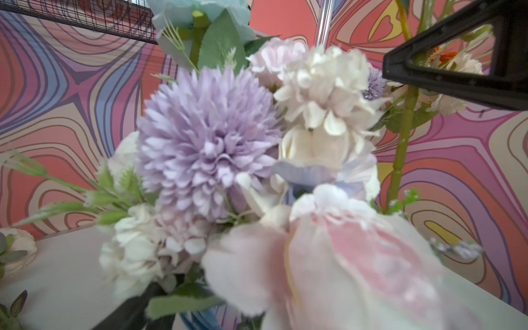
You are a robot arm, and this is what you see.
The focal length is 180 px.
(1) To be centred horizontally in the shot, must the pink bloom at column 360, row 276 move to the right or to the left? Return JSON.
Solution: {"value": "left"}
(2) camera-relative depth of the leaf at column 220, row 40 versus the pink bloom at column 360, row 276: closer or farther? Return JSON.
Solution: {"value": "farther"}
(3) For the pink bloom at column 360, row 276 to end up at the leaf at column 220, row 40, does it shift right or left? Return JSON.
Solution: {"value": "left"}
